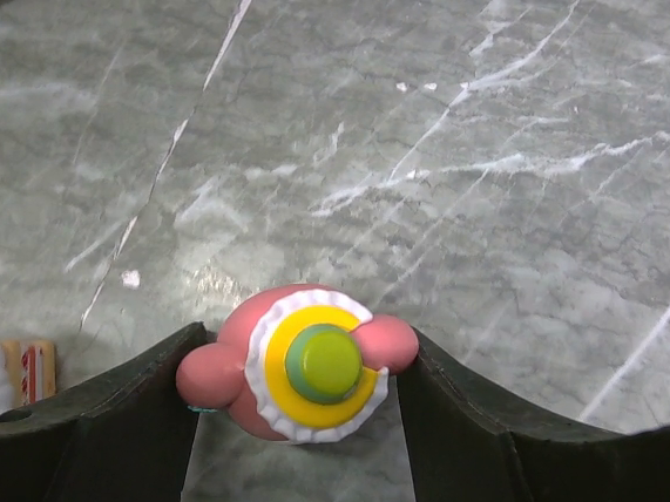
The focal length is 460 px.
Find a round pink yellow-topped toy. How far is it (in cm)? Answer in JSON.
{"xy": [298, 364], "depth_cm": 9.8}
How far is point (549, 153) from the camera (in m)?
0.170
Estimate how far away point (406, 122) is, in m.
0.171
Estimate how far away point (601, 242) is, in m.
0.164
